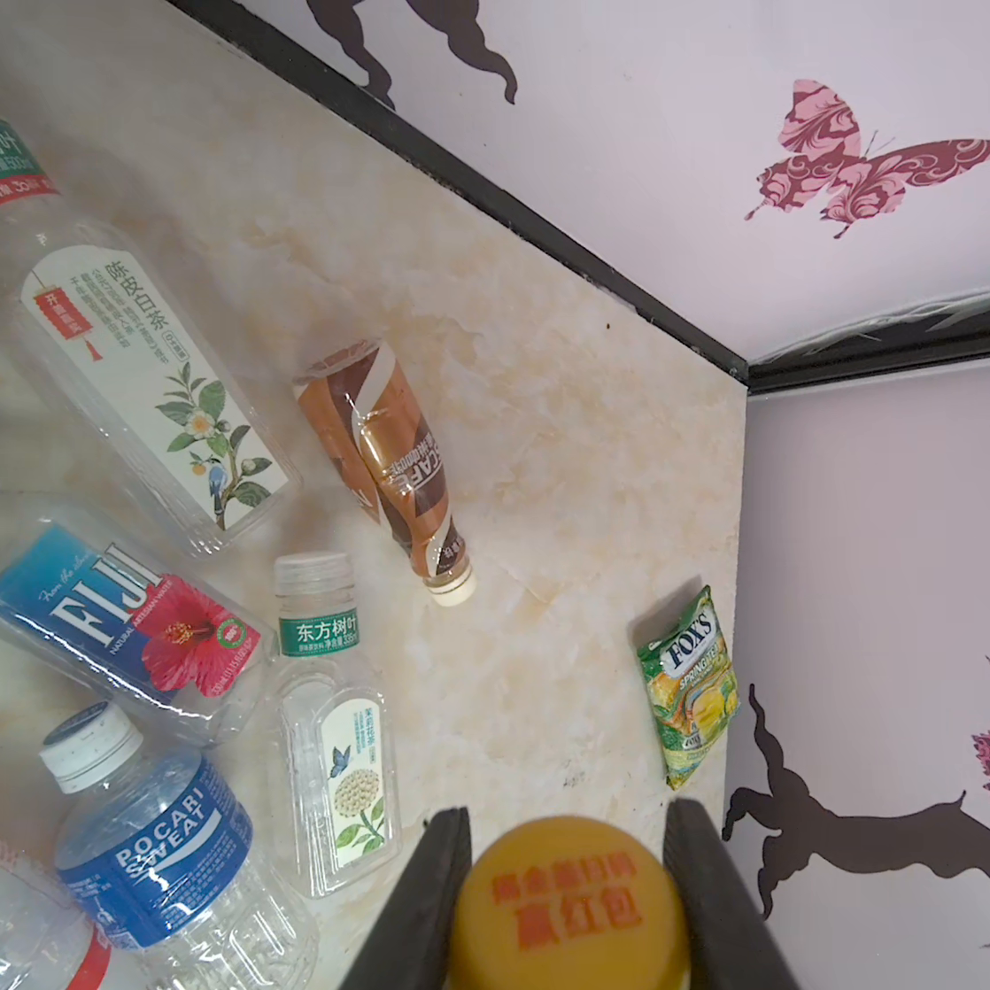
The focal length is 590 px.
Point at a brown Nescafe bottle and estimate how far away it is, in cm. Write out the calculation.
Location: (357, 400)
Opposite edges: (357, 498), (440, 456)
Size in pixels = sqrt((440 - 357)^2 + (498 - 456)^2) = 93 px
Physical size ≈ 5.2 cm
Depth = focal length * physical size / size in pixels = 590 * 5.2 / 93 = 33.0 cm
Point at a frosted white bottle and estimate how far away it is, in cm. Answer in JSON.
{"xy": [115, 356], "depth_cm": 24.0}
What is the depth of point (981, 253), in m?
0.549
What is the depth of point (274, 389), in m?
0.343
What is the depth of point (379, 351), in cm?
32.0
